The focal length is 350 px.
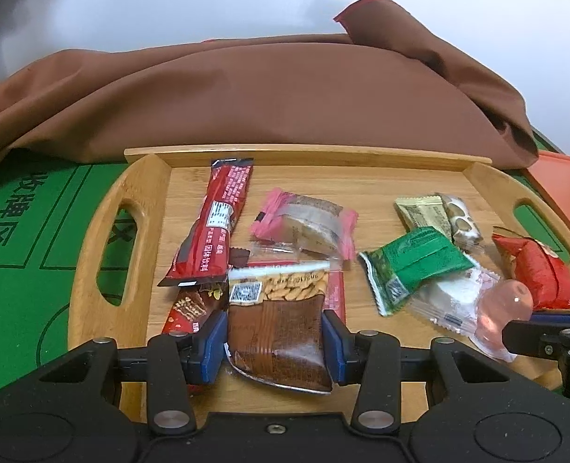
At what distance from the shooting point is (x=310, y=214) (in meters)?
0.217

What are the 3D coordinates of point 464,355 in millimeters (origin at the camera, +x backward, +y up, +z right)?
(-85, -35, 51)

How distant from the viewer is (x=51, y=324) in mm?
175

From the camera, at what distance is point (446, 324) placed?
18.3cm

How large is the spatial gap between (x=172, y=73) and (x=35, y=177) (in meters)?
0.176

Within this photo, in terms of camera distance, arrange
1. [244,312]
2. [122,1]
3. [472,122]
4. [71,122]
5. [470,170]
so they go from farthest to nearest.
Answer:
[122,1] → [472,122] → [470,170] → [71,122] → [244,312]

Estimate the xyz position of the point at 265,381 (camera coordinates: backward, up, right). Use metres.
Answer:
(-0.141, -0.065, -0.008)

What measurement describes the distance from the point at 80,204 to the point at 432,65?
51.8cm

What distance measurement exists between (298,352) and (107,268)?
147mm

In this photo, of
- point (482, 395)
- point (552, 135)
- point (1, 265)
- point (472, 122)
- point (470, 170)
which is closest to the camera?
point (482, 395)

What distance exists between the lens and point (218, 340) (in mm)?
126

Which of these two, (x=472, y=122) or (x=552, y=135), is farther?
(x=552, y=135)

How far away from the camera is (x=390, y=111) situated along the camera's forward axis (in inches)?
14.06

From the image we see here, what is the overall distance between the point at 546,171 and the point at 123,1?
0.903m

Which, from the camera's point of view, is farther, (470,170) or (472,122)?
(472,122)

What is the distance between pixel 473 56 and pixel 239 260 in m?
0.945

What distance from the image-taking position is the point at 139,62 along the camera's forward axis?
0.291 m

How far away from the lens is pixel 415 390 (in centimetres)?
15.5

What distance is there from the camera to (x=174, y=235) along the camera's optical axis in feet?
0.757

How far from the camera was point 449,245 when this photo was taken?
0.651 feet

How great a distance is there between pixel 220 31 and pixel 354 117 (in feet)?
1.805

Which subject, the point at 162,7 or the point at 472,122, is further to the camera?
the point at 162,7

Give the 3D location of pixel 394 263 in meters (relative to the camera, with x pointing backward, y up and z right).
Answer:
(-0.198, -0.019, 0.064)
